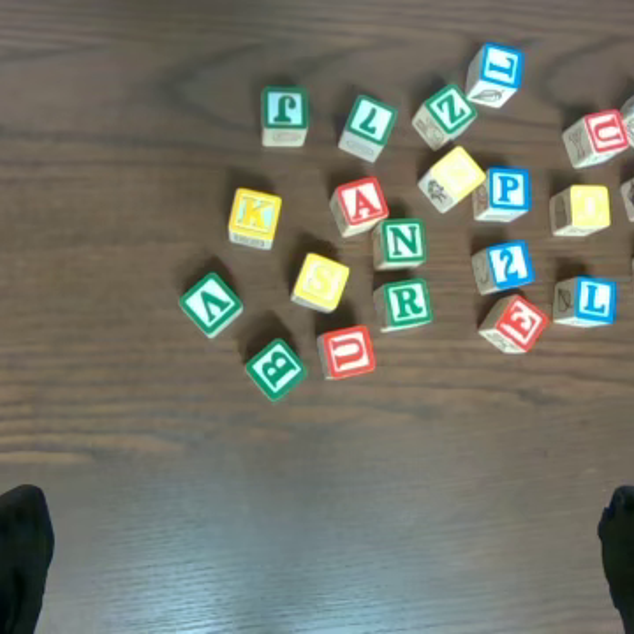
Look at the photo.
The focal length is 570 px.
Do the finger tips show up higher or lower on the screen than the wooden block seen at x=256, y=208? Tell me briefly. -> In the image, the finger tips appear lower than the wooden block seen at x=256, y=208.
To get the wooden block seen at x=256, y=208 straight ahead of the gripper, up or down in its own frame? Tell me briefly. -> Shift down.
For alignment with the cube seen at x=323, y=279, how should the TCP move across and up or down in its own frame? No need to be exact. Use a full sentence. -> Move the gripper 1 millimeter to the right and 71 millimeters down.
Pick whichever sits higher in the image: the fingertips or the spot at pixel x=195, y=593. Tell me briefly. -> The fingertips are higher in the image.
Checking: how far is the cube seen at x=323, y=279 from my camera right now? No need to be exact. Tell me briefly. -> 378 millimeters.
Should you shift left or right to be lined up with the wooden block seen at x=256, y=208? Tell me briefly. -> Left, judging by the image.
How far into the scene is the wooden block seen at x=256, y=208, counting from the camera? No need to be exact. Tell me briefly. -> Depth: 377 millimeters.
